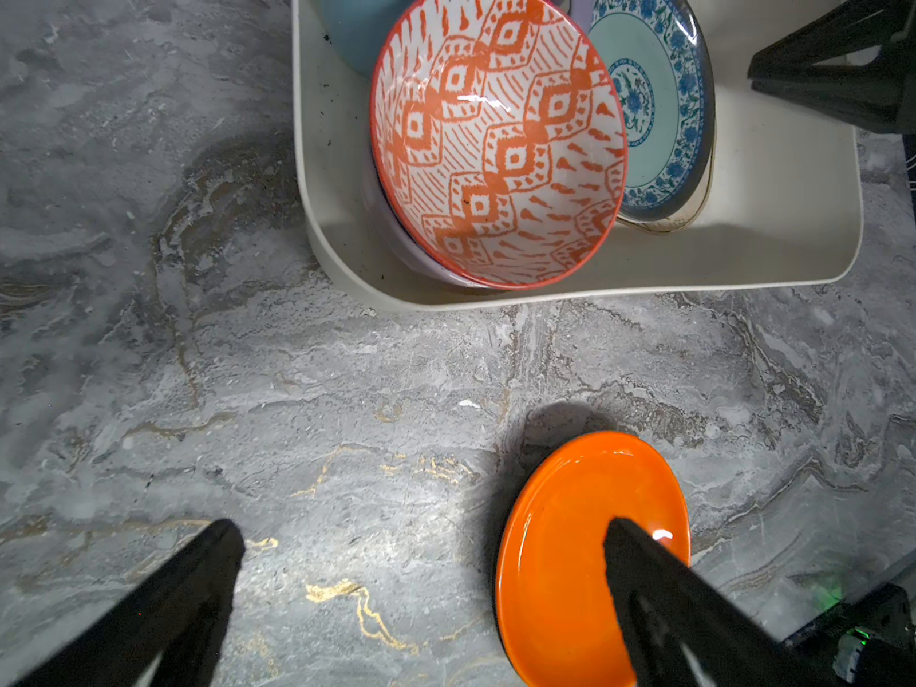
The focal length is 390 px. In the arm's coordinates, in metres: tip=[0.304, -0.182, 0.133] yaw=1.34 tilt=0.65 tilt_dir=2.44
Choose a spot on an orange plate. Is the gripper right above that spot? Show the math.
Orange plate: at (603, 478)
Where the gripper would land: (346, 444)
Gap right in the picture ≈ 0.167 m
Gap up in the picture ≈ -0.030 m
Picture right, in the arm's axes = (cos(yaw), sin(yaw)) = (cos(1.34), sin(1.34)) = (0.229, 0.973)
Picture up, in the arm's axes = (-sin(yaw), cos(yaw)) = (-0.973, 0.229)
Move = gap right × picture right + gap up × picture up = 0.167 × (0.229, 0.973) + (-0.030) × (-0.973, 0.229) = (0.067, 0.156) m
New position = tip + move = (0.304, -0.182) + (0.067, 0.156) = (0.371, -0.026) m
Distance to move = √(0.067² + 0.156²) = 0.170 m
Lined up (within 0.02 m)? 0.170 ≥ 0.02, so no
